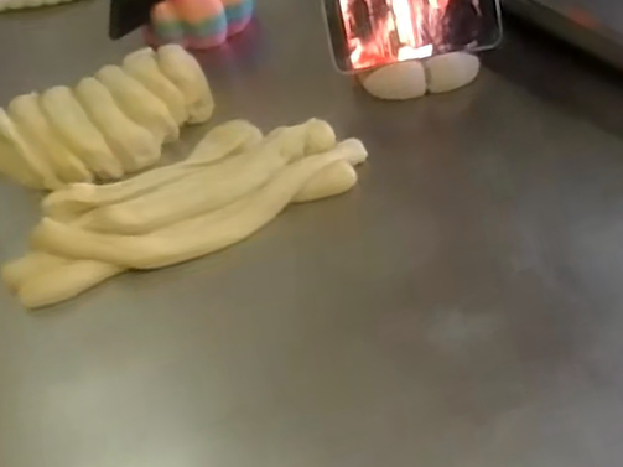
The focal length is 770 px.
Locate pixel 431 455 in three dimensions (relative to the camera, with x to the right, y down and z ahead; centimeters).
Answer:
(7.1, 13.0, 44.8)

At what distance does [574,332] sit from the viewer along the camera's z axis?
0.49m

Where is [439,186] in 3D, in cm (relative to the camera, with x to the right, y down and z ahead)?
(9.8, -3.6, 58.7)

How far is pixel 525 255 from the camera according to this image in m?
0.53

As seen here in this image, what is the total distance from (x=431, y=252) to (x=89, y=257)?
24.6 cm

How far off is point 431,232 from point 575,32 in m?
0.27

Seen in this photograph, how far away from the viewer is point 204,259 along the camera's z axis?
1.876 ft

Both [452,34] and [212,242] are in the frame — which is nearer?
[212,242]

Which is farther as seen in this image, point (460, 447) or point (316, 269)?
point (316, 269)

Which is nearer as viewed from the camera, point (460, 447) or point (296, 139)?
point (460, 447)

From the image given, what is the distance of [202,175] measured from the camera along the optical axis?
0.61m

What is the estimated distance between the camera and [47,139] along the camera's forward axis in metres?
0.66

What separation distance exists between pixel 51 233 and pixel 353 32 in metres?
0.31

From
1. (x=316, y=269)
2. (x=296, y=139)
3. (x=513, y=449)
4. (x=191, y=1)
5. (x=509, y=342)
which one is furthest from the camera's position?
(x=191, y=1)

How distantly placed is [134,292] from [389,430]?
0.692 feet

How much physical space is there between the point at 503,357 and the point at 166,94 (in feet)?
1.21

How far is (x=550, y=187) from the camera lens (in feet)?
1.88

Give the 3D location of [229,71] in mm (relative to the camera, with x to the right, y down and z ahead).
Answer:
(-83, -167, 808)

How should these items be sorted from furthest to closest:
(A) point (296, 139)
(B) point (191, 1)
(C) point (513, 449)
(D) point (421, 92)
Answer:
(B) point (191, 1), (D) point (421, 92), (A) point (296, 139), (C) point (513, 449)

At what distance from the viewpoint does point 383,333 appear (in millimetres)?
512

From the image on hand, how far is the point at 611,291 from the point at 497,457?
146 millimetres

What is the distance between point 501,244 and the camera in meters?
0.54

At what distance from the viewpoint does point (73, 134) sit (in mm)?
654
